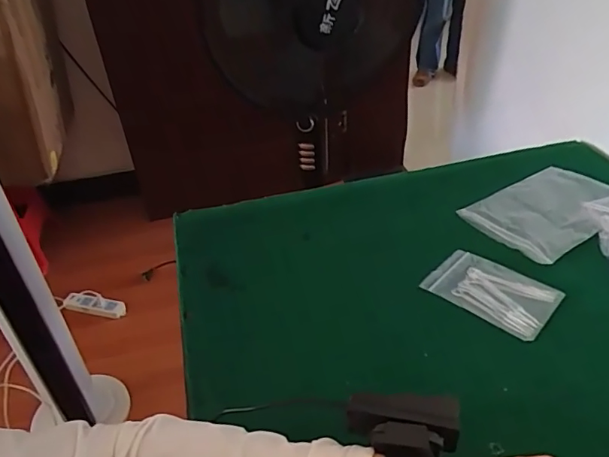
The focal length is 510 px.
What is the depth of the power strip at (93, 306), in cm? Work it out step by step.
Endpoints: (63, 298), (126, 312)
Physical size ≈ 20.6 cm
Size in pixels = sqrt((126 - 63)^2 + (312 - 298)^2) = 65 px
Distance from the camera = focal length * physical size / size in pixels = 510 * 20.6 / 65 = 161.6 cm
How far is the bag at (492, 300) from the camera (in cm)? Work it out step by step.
Endpoints: (441, 264), (548, 319)
Physical size ≈ 12.5 cm
Size in pixels = sqrt((548 - 441)^2 + (319 - 264)^2) = 120 px
Distance from the camera = focal length * physical size / size in pixels = 510 * 12.5 / 120 = 53.1 cm
